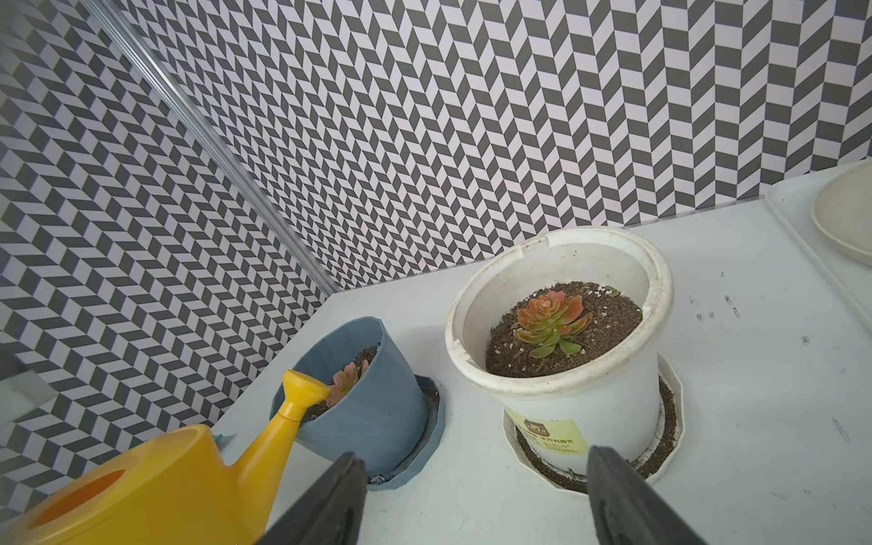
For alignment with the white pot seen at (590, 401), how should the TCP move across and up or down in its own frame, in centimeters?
Right: 8.1 cm, then down: 5.5 cm.
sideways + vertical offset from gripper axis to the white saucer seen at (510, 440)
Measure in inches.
Right: 2.1 in, then down: 6.8 in.
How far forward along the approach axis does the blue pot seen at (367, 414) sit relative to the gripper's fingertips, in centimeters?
14.4 cm.
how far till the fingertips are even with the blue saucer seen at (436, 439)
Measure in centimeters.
17.3 cm.
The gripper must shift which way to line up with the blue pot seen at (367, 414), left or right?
Left.
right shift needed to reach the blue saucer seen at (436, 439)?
Nope.
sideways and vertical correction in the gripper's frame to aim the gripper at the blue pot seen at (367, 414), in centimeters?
Left: 8.4 cm, then down: 14.6 cm.
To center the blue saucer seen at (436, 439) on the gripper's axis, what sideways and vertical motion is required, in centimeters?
Left: 2.2 cm, then down: 21.5 cm.
